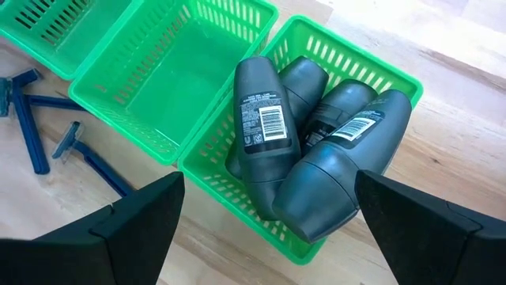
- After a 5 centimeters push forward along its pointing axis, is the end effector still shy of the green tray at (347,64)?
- yes
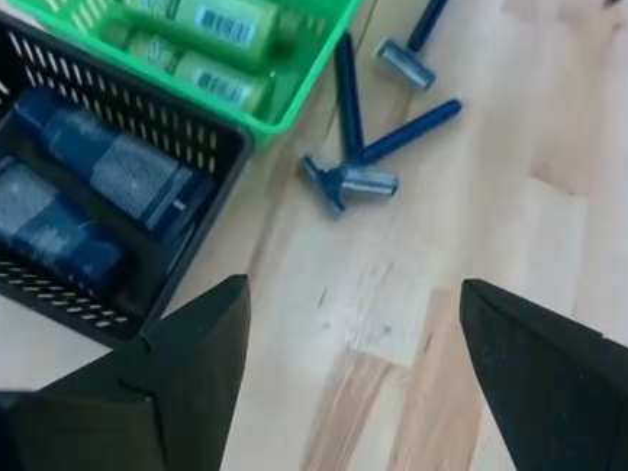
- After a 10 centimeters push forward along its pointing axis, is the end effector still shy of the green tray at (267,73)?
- yes
